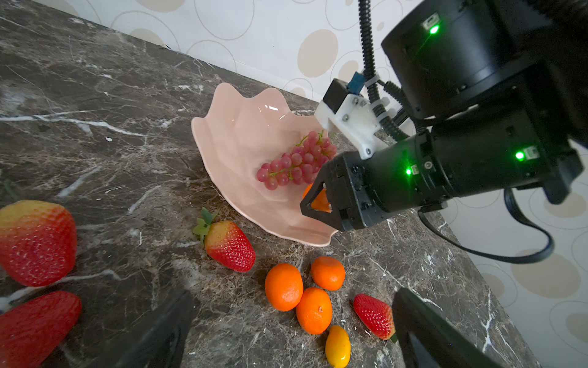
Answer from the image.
Which way must the camera pan, left or right, for the long strawberry located at 54,307 to leave the frame without ever passing the middle?
Right
Listing the pale-tipped strawberry located at 227,246 and the long strawberry located at 54,307 by position from left to right, someone accidentally reversed the order. Which ended up last, the long strawberry located at 54,307 or the pale-tipped strawberry located at 227,246?
The long strawberry
With one ping from a sonar on the camera, would it pick up the echo off the pale-tipped strawberry located at 227,246 before the one off the long strawberry located at 54,307?
No
